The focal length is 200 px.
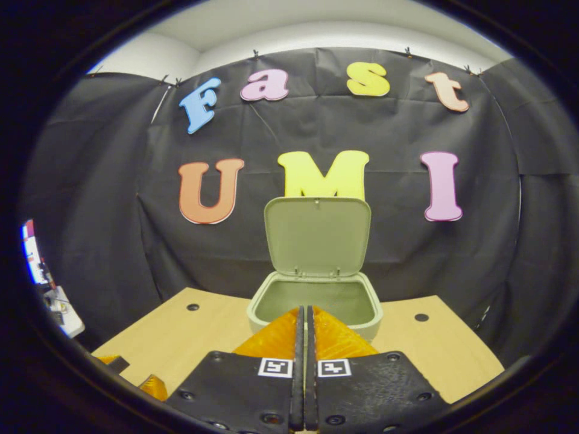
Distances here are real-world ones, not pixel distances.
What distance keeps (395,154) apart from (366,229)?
465 mm

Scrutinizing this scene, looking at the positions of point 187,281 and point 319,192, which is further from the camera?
point 187,281

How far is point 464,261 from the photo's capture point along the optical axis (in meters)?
0.53

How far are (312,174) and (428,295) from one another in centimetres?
76.6

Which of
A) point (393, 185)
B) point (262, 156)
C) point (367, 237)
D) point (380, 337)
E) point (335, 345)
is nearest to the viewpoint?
point (335, 345)

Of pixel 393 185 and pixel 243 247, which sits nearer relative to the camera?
pixel 393 185

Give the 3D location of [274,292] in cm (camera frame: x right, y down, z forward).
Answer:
(-3.5, 17.9, 37.8)

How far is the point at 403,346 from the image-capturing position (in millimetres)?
360

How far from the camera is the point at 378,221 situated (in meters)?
0.65

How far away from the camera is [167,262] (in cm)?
81.1

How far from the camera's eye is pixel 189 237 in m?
0.76

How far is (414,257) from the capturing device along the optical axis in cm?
61.1

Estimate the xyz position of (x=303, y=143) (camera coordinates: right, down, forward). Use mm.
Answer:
(47, -327, 704)

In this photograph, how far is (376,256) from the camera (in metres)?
0.65

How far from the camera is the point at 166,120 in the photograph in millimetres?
756

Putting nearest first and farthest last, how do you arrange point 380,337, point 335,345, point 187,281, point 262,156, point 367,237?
point 335,345 < point 367,237 < point 380,337 < point 262,156 < point 187,281

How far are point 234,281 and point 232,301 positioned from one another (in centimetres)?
9.9

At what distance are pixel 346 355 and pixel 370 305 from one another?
237 millimetres

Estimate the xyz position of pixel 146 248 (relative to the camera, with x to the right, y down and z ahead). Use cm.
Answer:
(-73.3, 16.9, 77.1)

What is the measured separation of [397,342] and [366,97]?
3.337ft

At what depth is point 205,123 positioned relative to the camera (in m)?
0.75

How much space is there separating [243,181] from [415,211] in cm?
66.7
